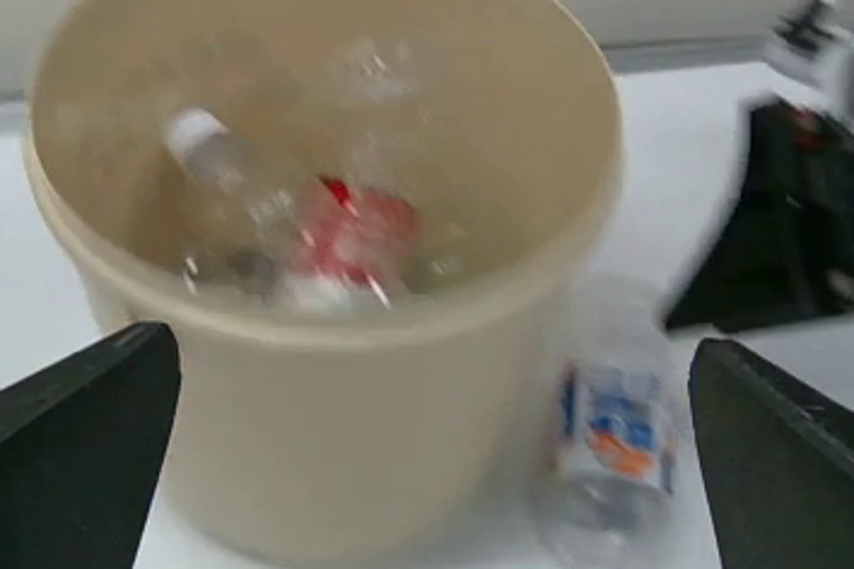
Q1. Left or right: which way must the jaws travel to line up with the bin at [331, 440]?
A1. left

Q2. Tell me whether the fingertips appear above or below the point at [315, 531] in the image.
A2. above

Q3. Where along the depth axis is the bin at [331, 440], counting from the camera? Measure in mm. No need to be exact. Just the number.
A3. 356

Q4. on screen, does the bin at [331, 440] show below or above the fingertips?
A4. below

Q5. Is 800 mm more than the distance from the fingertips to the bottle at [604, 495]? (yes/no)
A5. yes

